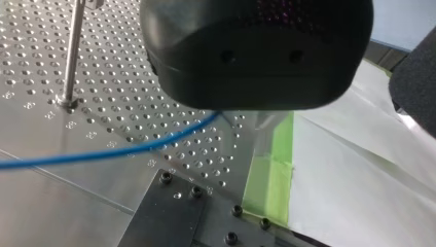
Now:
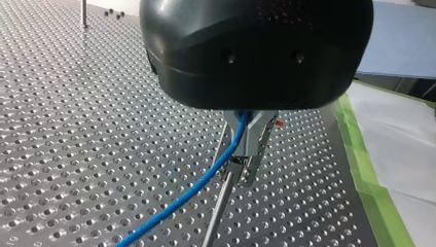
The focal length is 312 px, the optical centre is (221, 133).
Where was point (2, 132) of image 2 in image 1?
out of view
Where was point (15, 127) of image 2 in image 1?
out of view
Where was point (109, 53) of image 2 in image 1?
out of view
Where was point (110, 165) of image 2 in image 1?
[14, 12]
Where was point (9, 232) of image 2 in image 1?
out of view
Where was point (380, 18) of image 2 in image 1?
out of view
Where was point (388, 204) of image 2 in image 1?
[287, 122]
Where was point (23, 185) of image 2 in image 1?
out of view
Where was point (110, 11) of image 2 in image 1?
out of view
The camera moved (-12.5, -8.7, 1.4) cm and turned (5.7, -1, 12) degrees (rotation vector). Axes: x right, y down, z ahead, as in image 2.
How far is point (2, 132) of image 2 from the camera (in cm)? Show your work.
In image 1: out of view, so can't triangulate
Depth ~ 36.2 cm
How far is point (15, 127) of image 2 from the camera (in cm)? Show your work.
In image 1: out of view, so can't triangulate
Depth ~ 37.4 cm
